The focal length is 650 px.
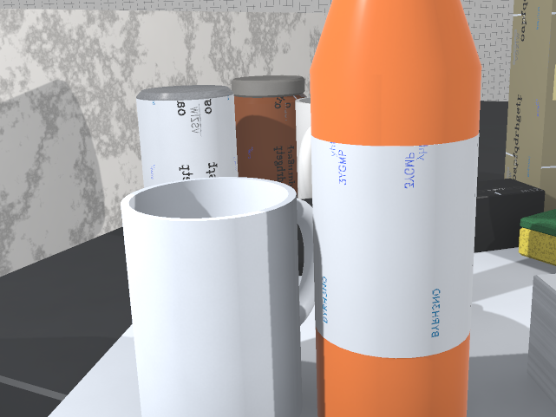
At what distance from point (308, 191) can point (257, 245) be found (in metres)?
0.24

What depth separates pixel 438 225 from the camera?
21.8 cm

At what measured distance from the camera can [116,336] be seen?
348mm

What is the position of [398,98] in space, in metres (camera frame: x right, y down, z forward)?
(0.038, -0.035, 0.205)

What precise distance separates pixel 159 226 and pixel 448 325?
0.350 ft

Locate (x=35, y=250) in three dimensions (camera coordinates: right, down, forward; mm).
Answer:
(-282, 48, 768)

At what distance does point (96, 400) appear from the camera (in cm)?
28.5

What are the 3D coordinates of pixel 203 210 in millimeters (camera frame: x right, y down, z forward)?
(-32, 1, 284)

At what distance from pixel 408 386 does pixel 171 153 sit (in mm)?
295

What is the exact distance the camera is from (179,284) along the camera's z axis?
8.94 inches

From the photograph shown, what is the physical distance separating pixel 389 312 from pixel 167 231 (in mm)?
80

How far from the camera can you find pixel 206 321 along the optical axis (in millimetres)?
229

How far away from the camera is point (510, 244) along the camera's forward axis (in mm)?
451

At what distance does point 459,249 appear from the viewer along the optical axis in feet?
0.74

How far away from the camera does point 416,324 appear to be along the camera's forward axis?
22.5cm

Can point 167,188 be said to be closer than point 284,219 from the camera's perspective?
No

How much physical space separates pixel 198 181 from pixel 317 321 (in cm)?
7.9

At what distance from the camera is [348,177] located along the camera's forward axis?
218 millimetres

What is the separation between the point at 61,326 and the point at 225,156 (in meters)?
0.18
